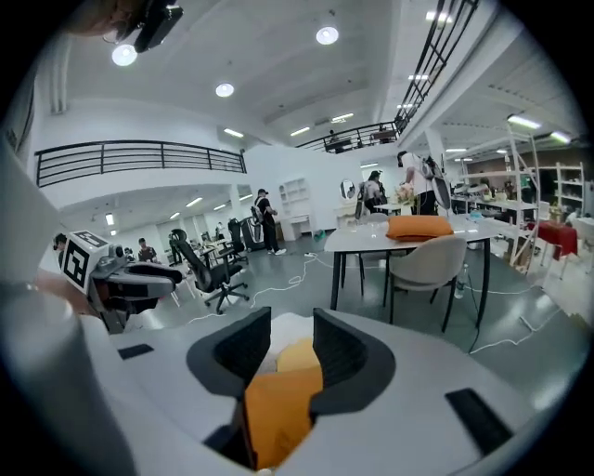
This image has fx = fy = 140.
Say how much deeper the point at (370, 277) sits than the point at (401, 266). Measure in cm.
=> 94
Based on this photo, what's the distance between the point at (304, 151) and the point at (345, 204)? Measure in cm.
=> 205
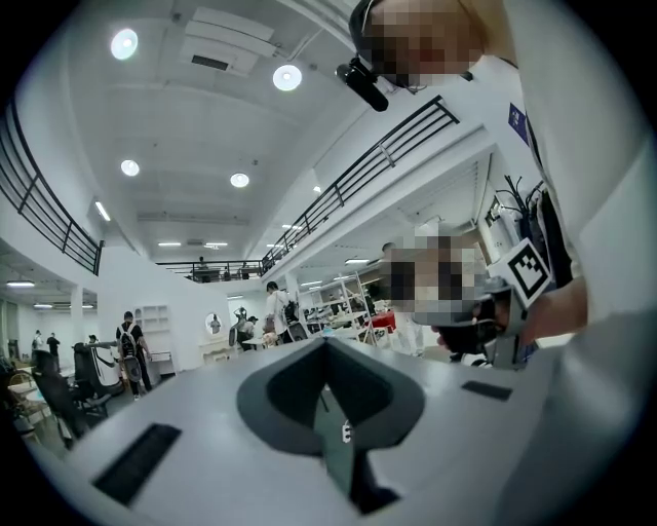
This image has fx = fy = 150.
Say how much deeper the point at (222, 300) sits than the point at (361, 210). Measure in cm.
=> 135
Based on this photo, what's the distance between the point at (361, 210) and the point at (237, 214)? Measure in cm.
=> 611
